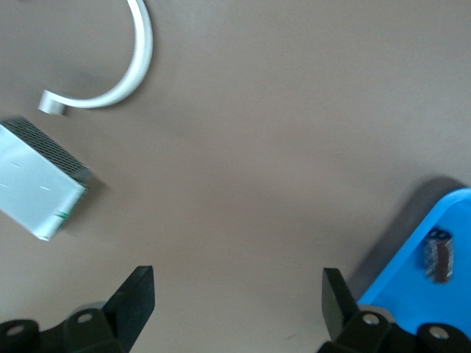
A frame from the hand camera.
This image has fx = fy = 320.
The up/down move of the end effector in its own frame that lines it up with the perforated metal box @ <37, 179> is 27mm up.
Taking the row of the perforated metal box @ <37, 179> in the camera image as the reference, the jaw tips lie below it.
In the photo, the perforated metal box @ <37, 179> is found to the left of the gripper.
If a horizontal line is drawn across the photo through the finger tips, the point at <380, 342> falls below it.
